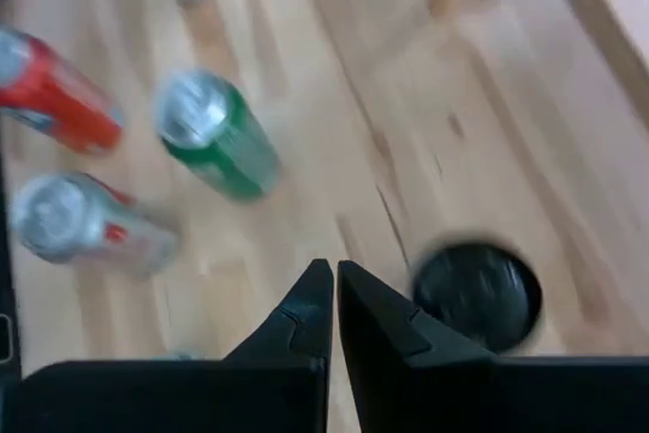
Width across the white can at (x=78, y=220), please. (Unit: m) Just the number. 0.051
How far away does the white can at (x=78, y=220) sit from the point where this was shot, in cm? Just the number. 25.1
